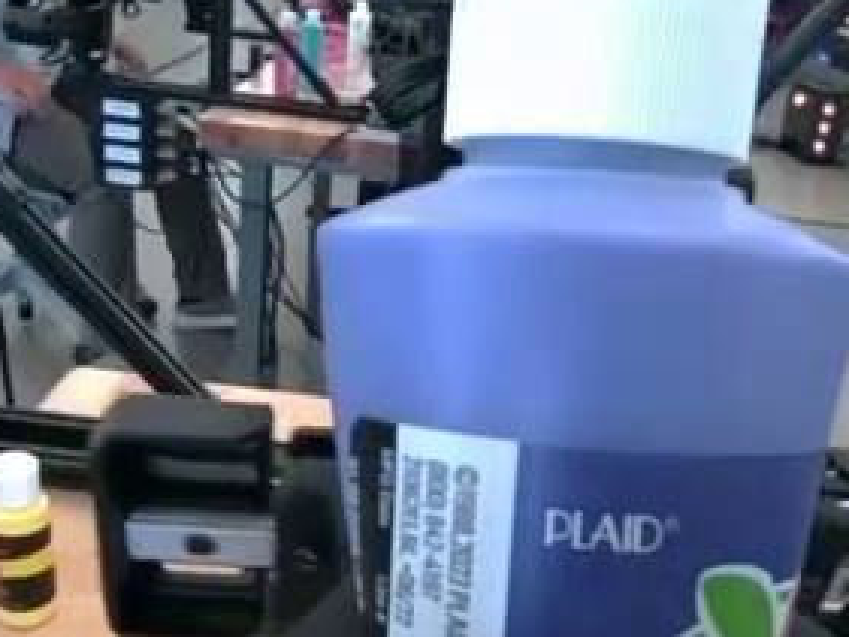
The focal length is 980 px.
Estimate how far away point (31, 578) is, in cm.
54.2
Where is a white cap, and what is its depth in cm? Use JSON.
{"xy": [614, 4], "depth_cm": 7.4}
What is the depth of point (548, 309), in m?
0.070
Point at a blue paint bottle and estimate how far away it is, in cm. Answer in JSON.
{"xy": [593, 321], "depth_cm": 6.9}
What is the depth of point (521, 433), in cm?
7.2
